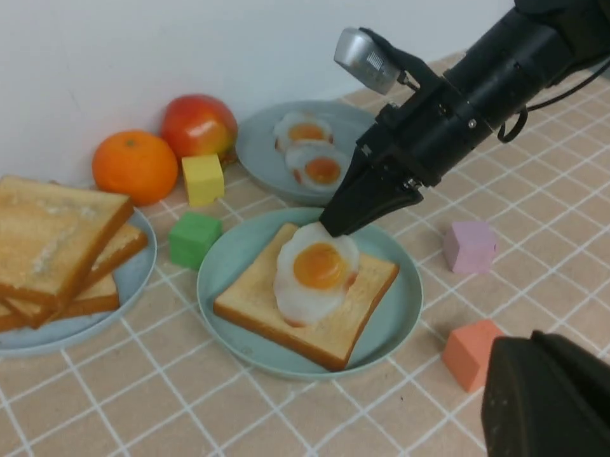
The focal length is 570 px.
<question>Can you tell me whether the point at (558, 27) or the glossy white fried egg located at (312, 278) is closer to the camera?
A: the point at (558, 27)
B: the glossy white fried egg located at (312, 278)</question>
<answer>A</answer>
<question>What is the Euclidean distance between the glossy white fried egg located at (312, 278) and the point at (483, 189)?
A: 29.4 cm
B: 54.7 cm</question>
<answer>A</answer>
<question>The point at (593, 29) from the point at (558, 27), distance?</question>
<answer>2.3 cm.</answer>
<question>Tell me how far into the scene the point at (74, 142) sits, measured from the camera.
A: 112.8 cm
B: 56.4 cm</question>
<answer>B</answer>
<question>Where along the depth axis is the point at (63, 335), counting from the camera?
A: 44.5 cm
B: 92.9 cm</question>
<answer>A</answer>
